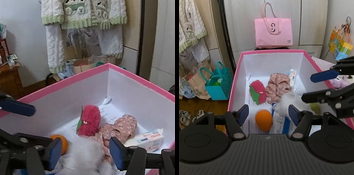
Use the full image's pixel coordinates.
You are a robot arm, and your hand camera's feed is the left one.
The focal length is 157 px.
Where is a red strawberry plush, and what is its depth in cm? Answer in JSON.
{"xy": [89, 120], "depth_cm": 28.8}
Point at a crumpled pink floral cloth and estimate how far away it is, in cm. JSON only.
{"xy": [122, 125], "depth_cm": 26.1}
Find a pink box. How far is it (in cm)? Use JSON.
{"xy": [151, 85], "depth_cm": 26.1}
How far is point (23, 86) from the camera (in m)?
1.523
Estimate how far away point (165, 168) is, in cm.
6.7
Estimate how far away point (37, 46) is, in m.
1.395
